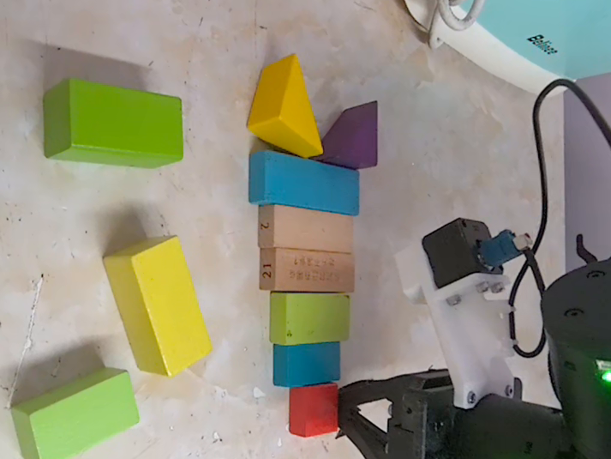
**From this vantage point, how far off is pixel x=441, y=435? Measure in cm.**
It's about 30.6 cm away.

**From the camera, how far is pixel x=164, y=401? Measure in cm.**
Its depth is about 29.7 cm.

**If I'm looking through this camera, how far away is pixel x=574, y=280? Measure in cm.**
Its depth is about 26.5 cm.

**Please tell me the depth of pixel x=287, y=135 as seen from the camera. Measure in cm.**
About 35.2 cm from the camera.

